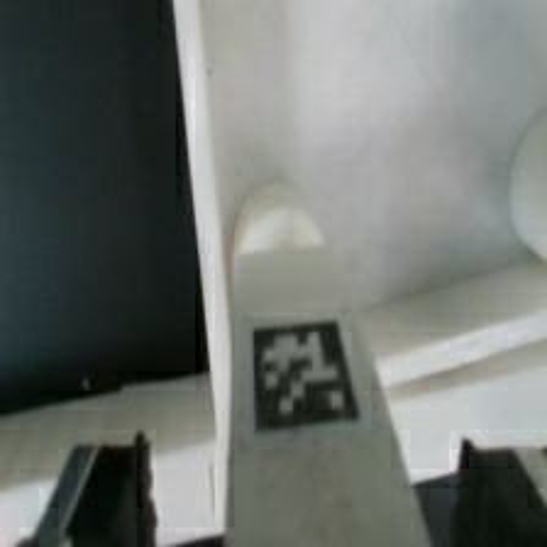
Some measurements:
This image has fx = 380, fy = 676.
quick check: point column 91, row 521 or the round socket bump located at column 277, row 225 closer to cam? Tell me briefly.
Point column 91, row 521 is nearer the lens.
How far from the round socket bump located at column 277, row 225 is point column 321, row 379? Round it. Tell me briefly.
5 centimeters or so.
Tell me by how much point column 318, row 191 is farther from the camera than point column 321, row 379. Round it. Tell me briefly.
Just about 7 centimeters.
